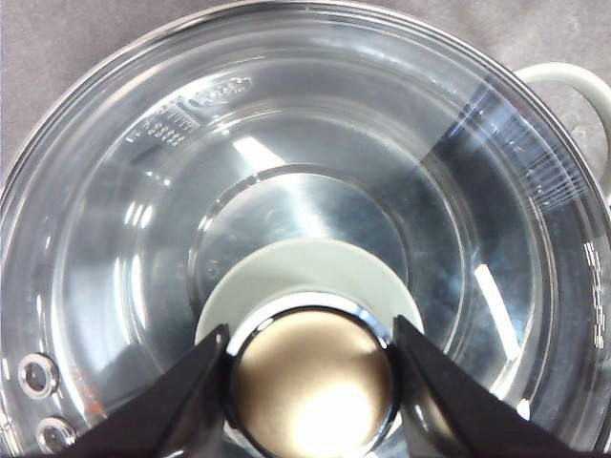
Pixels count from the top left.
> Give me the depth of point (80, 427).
16.4 centimetres.
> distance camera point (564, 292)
17.9 centimetres.
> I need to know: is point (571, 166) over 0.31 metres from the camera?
No.
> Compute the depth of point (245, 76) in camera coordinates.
17.2 centimetres.
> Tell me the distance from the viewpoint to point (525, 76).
17.7 centimetres.
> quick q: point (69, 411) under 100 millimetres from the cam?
No.
